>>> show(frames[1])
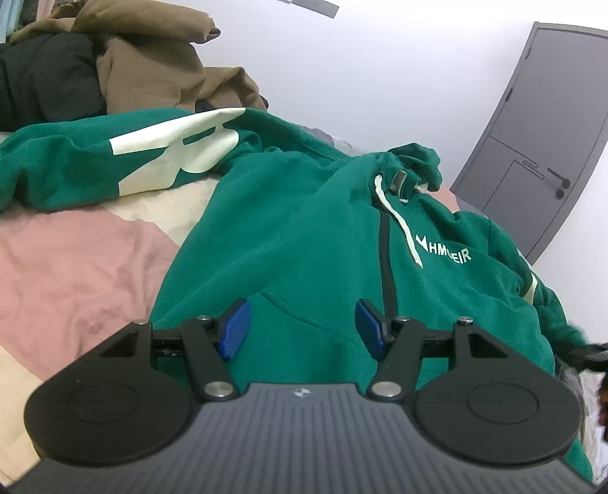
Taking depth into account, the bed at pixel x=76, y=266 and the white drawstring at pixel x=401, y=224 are 40.2 centimetres apart.
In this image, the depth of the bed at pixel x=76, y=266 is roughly 18.0 centimetres.
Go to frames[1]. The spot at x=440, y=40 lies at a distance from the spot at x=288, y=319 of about 188.4 centimetres.
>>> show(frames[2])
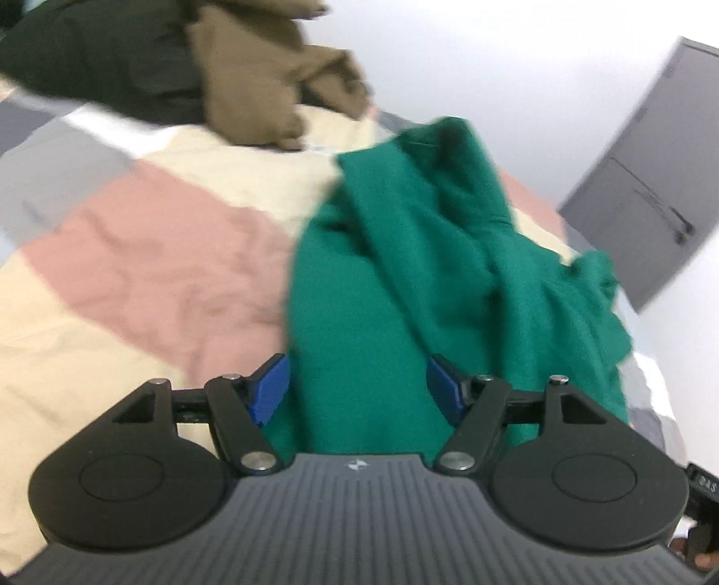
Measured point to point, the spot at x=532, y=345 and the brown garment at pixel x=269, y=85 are 44.8 centimetres apart.
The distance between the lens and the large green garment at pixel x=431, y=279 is 29.7 centimetres.
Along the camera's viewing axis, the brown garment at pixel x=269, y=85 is 40.1 centimetres out.
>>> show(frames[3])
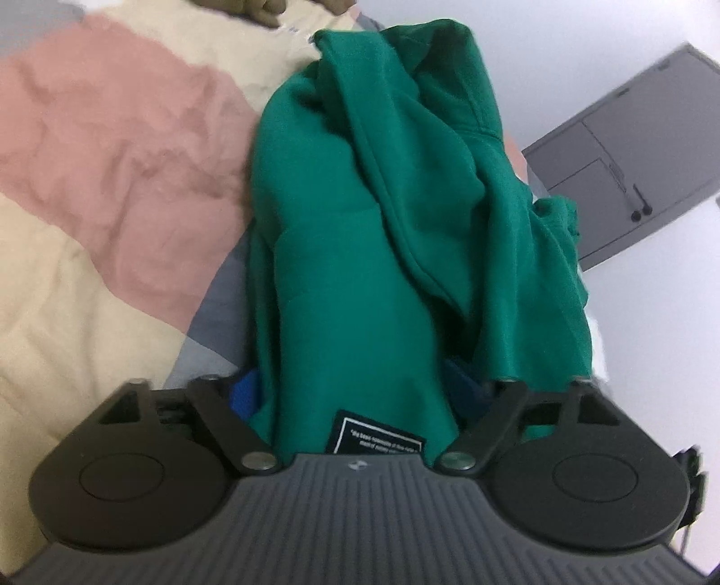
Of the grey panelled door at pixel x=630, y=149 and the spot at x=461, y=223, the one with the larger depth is the grey panelled door at pixel x=630, y=149.
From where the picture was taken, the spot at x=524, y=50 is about 126.1 centimetres away.
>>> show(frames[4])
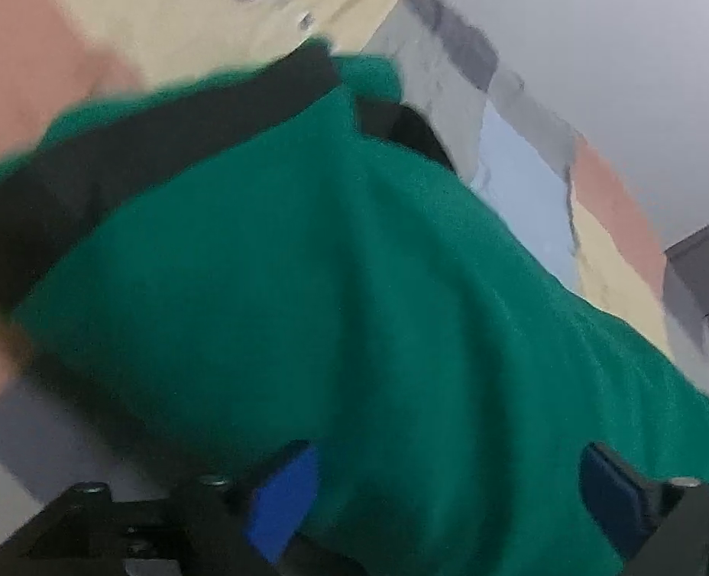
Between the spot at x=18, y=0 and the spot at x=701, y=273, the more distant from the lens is the spot at x=701, y=273.
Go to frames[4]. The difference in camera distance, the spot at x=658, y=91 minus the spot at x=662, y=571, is 148.1 centimetres.
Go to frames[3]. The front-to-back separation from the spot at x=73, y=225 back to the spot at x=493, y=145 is 18.1 centimetres.
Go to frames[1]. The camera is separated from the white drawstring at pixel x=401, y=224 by 40.4 centimetres.
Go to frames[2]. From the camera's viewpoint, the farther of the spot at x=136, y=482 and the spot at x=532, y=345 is the spot at x=532, y=345.
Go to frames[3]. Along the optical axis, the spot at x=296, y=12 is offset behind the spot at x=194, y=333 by 25.5 centimetres.
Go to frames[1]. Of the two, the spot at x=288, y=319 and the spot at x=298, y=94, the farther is the spot at x=298, y=94.
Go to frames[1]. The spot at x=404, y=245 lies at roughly 36.2 centimetres from the camera.
